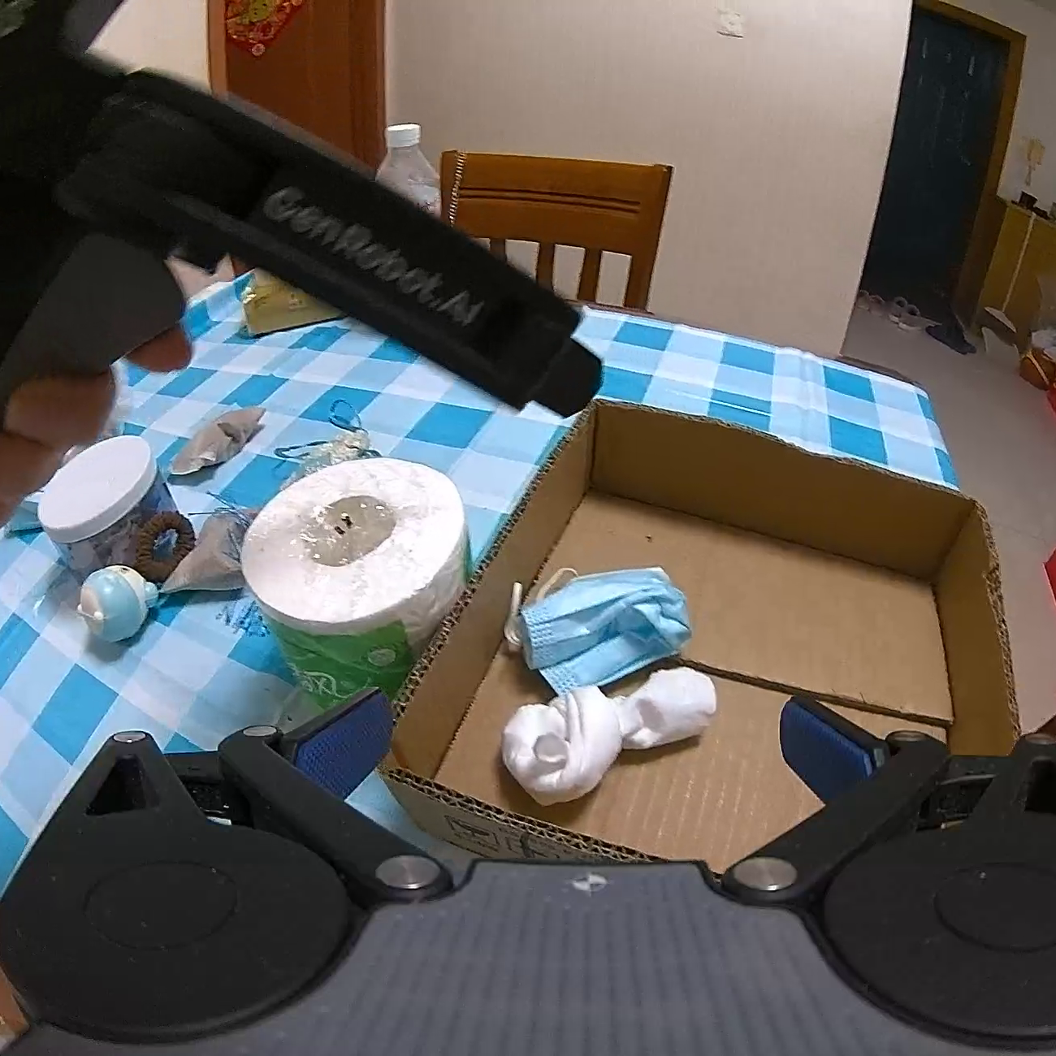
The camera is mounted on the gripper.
> Moving the rolled white sock toward the wrapped toilet paper roll: up or down, as seen in the picture? Format: JSON
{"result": "up"}
> which way does the white-lidded jar need to move to get to the blue face mask? left or right? Format: JSON
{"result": "right"}
> In image coordinates, is the rolled white sock located right or left of the cardboard box at x=967, y=618? Format: JSON
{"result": "left"}
> If the wrapped toilet paper roll were picked up and set down at the white-lidded jar, which way would it have moved across the image: left or right? Format: JSON
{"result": "left"}
> Considering the gripper fingers open to 3 cm, is the blue face mask too wide to fit between them? Format: JSON
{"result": true}
> The rolled white sock doesn't move. Which direction in the frame, up or down, does the white-lidded jar have to travel to reach it? Format: JSON
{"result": "down"}
